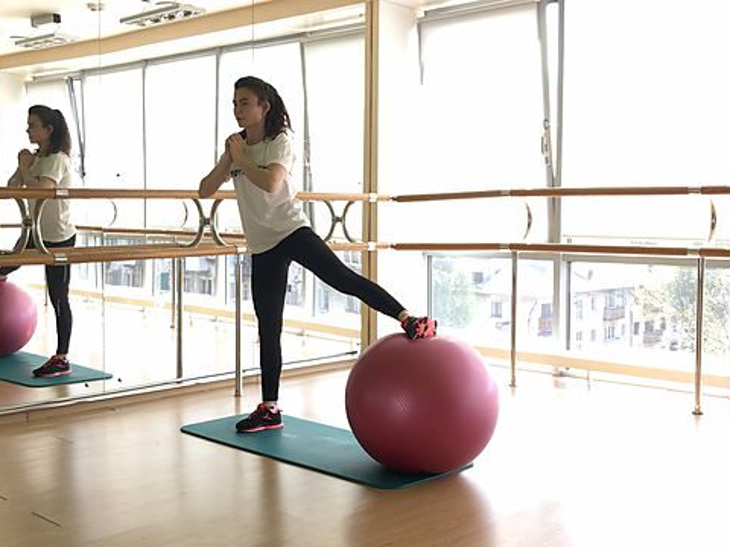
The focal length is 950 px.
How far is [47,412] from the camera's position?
393 centimetres

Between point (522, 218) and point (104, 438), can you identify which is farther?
point (522, 218)

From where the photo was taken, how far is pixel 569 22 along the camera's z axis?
5.40 m

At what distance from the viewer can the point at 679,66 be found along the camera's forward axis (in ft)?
16.4

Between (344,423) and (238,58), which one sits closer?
(344,423)

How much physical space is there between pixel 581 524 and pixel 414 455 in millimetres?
563

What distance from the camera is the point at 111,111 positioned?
4.26 metres

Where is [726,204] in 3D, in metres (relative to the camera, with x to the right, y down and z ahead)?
(1.83, -0.35, 4.90)

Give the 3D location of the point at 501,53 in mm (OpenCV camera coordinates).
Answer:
(803, -1298, 5649)

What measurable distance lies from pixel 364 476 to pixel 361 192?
2.78m

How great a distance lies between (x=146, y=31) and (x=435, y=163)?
2.24 meters

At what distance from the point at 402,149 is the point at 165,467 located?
3.08 m

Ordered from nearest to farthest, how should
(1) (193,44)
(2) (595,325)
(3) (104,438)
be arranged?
(3) (104,438) → (1) (193,44) → (2) (595,325)

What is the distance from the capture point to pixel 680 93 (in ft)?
16.4

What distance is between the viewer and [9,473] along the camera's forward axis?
10.1 feet

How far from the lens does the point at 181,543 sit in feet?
8.05

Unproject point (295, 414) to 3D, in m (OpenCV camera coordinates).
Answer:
(-0.30, 0.60, 4.05)

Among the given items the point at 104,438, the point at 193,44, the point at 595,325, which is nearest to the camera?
the point at 104,438

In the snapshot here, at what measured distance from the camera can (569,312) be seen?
18.2 feet

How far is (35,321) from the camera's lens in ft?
13.3

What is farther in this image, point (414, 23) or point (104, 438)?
point (414, 23)

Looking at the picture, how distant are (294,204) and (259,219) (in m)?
0.15

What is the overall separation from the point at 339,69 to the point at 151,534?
352 cm
